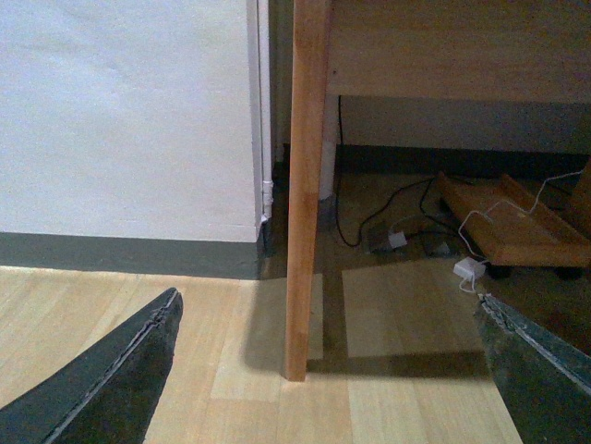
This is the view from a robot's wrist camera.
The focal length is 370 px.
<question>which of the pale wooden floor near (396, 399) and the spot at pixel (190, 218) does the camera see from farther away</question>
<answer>The spot at pixel (190, 218) is deeper.</answer>
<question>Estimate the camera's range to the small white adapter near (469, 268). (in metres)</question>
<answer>About 0.986 m.</answer>
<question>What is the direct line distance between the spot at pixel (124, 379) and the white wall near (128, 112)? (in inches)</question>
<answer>I'd say 28.1 in.</answer>
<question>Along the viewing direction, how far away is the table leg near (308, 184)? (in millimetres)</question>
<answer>I'd say 457 mm.</answer>
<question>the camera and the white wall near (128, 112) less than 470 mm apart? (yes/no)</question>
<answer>No</answer>
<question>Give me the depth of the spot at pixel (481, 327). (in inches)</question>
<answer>3.9 in.</answer>
